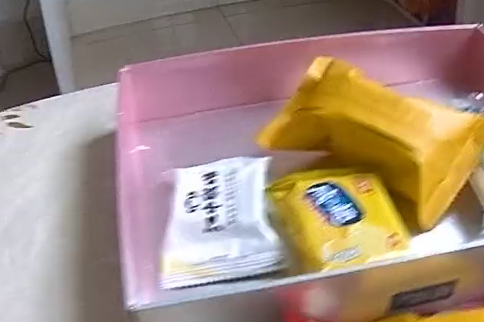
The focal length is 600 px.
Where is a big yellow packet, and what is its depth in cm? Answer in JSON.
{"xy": [382, 137], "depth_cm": 31.0}
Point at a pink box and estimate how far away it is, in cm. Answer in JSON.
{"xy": [183, 89], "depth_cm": 37.7}
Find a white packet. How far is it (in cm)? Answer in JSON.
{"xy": [223, 220], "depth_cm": 30.1}
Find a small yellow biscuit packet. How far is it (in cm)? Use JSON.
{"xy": [338, 216], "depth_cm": 29.1}
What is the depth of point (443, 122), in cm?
31.6
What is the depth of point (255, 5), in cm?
123.3
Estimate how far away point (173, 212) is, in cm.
30.6
